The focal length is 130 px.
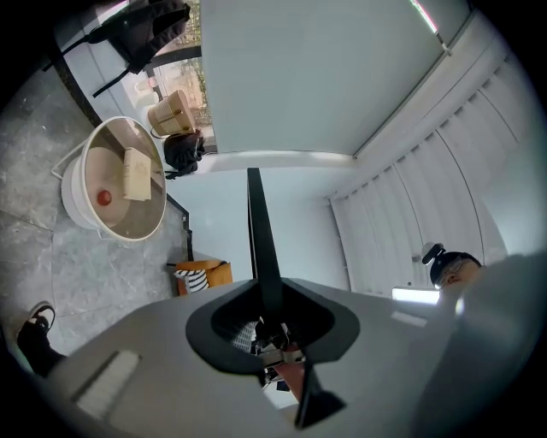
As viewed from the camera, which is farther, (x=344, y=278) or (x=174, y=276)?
(x=344, y=278)

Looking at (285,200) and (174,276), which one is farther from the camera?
(285,200)

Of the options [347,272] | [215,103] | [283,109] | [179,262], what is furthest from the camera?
[347,272]

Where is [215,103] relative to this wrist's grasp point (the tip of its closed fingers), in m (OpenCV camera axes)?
(-0.403, -0.839, 0.558)

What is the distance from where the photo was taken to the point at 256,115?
84.8 centimetres

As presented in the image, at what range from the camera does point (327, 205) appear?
2.369 m

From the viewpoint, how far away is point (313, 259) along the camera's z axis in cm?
203.3

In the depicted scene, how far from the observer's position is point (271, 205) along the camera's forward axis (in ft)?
7.083

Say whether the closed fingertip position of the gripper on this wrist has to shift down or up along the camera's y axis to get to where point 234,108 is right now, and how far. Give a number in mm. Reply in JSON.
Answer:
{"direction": "up", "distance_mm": 842}

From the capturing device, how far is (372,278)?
1.707 meters

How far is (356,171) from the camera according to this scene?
1525 mm

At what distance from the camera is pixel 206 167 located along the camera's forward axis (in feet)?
3.639

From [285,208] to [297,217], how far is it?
262 mm

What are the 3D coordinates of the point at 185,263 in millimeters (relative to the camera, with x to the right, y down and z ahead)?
(-940, 504, 1187)

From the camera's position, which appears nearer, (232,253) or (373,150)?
(373,150)

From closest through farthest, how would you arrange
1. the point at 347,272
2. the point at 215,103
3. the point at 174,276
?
1. the point at 215,103
2. the point at 174,276
3. the point at 347,272

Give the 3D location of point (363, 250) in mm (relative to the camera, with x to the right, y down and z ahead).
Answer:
(1530, 561, 1884)

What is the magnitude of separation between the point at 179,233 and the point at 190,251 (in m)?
0.343

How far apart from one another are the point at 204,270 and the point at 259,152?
4.939 ft

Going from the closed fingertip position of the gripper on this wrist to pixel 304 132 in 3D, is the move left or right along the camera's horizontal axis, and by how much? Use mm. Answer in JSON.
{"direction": "right", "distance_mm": 293}

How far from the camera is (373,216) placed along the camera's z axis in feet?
5.455

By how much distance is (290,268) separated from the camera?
76.14 inches

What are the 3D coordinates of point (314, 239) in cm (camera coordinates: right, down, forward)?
(70.0, 39.1, 212.9)

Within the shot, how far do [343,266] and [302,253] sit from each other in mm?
860

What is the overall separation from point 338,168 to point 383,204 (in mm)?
850

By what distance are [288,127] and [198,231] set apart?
186.9 centimetres

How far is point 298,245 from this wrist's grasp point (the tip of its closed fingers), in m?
2.030
